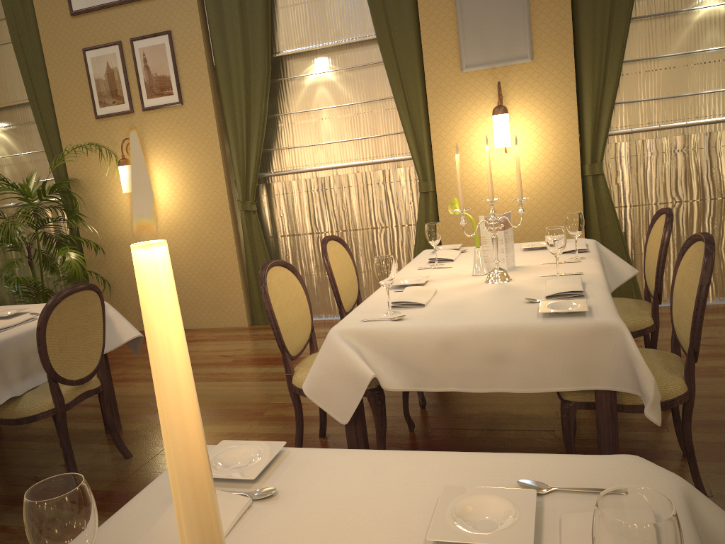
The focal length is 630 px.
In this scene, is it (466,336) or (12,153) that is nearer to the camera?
(466,336)

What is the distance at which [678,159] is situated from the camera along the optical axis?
15.0 ft

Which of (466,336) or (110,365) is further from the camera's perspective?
(110,365)

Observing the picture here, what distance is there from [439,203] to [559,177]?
3.03ft

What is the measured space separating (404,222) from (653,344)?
2.59 m

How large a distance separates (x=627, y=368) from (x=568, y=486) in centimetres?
106

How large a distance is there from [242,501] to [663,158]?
4.40 metres

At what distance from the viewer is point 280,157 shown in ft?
18.1

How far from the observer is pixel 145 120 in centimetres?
559

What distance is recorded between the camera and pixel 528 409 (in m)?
3.24

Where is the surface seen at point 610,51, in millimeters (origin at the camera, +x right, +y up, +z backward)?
(1750, 1555, -4427)

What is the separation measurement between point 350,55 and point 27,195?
297 cm

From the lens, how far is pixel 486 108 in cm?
472

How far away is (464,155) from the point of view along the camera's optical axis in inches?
190

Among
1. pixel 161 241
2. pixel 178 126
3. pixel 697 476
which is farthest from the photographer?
pixel 178 126

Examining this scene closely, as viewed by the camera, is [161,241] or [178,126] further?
[178,126]

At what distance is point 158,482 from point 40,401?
1.88 m

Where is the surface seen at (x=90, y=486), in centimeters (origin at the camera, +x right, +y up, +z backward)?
(-128, -102, -297)

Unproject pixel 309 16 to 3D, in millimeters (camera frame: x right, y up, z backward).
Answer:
(-434, 2073, -5101)

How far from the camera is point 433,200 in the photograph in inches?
197

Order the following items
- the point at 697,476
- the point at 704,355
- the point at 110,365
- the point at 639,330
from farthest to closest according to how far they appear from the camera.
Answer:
the point at 110,365 > the point at 704,355 > the point at 639,330 > the point at 697,476

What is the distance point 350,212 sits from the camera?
212 inches

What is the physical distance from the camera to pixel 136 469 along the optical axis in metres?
3.09
